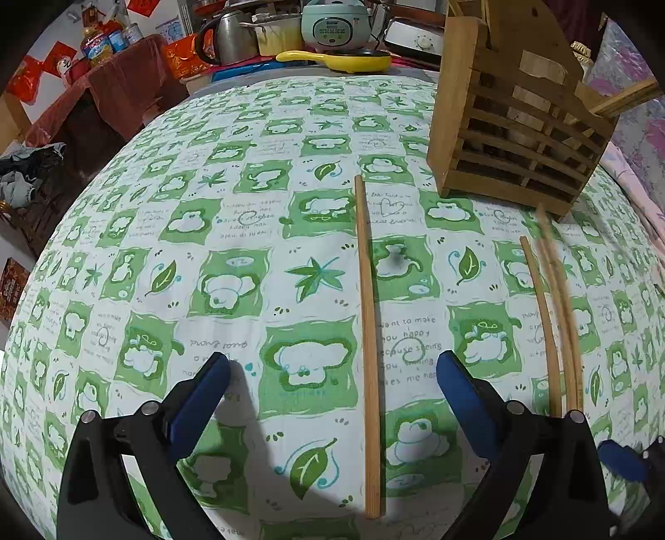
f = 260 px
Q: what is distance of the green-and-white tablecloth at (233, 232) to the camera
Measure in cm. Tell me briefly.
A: 15 centimetres.
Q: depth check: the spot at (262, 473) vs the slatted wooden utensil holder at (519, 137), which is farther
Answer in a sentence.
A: The slatted wooden utensil holder at (519, 137) sits farther back.
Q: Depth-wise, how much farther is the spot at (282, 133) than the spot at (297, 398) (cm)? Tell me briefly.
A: Just about 12 centimetres.
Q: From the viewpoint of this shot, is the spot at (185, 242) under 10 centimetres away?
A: No
